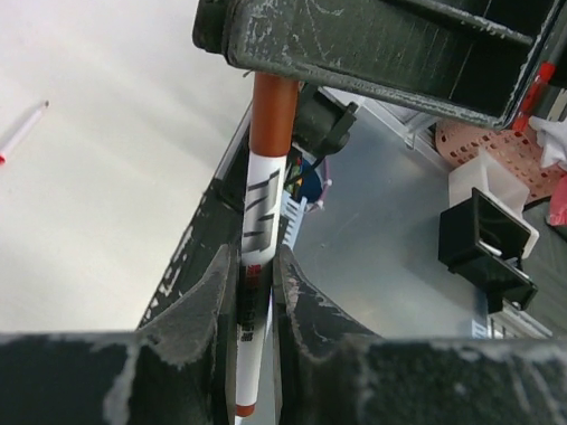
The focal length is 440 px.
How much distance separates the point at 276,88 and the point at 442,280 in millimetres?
660

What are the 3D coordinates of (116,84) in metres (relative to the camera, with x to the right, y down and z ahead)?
(-0.194, -0.149, 0.493)

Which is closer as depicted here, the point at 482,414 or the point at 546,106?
the point at 482,414

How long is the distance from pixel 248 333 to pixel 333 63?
0.274 ft

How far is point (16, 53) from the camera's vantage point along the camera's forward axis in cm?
43.3

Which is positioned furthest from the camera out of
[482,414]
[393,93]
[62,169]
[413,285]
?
[413,285]

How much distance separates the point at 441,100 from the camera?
11.4cm

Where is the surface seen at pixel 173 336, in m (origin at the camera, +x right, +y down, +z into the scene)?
(-0.019, 0.021, 0.075)

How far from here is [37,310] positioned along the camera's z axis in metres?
0.354

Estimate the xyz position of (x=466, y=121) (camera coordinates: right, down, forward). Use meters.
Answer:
(0.048, -0.024, 0.116)

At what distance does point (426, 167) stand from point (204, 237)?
0.505 meters

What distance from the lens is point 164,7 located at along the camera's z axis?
59.3 centimetres

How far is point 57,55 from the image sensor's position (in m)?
0.461

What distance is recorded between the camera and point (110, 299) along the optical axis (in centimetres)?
39.3

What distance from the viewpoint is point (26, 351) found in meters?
0.033

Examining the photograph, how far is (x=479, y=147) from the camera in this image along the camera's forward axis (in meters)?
0.810

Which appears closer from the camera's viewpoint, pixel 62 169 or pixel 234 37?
pixel 234 37

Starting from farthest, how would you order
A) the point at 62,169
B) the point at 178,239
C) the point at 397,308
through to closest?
the point at 397,308 → the point at 178,239 → the point at 62,169

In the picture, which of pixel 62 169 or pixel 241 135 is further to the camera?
pixel 241 135

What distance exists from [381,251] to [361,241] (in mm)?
39

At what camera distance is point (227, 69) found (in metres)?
0.617

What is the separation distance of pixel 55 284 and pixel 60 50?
26.7 centimetres

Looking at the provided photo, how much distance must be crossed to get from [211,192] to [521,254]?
1.883 ft
